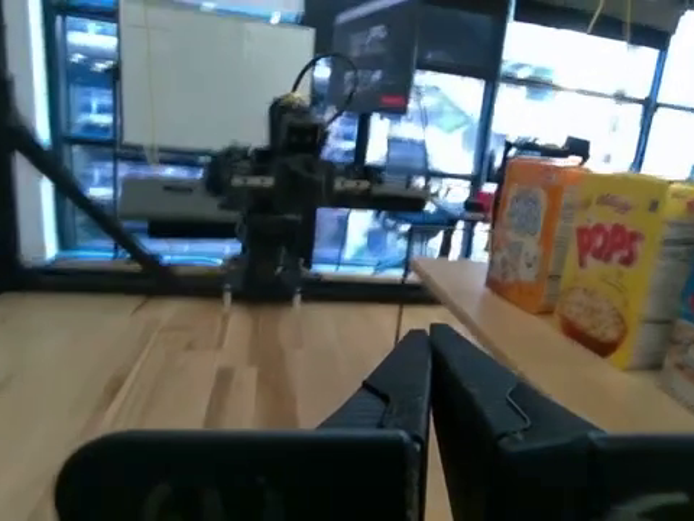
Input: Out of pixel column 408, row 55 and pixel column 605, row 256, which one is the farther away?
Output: pixel column 408, row 55
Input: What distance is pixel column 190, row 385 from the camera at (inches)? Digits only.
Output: 20.0
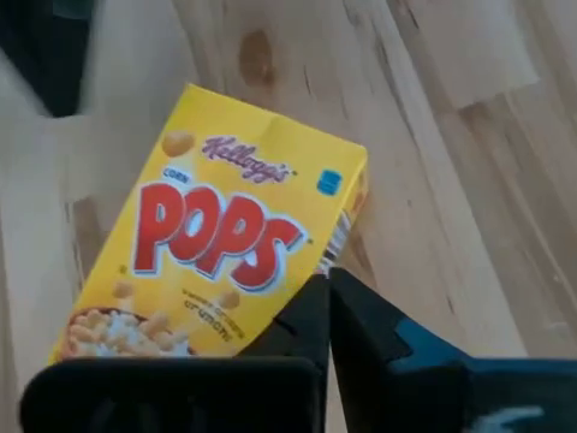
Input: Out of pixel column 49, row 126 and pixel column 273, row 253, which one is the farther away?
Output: pixel column 49, row 126
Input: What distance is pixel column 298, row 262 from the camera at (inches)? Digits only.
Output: 5.0
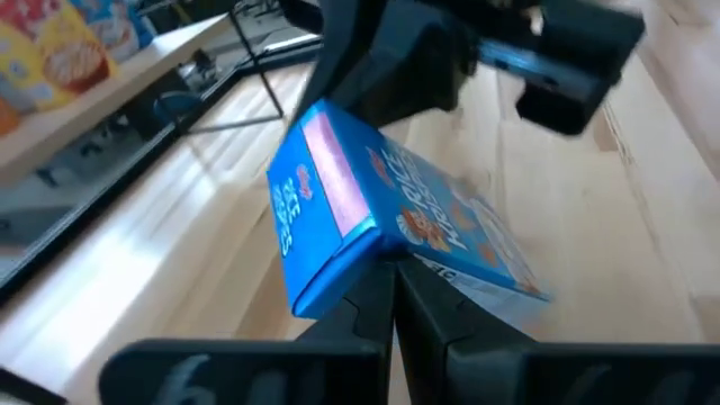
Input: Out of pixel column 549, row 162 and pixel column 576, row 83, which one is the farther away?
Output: pixel column 549, row 162
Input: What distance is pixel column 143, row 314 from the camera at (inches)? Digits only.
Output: 12.1
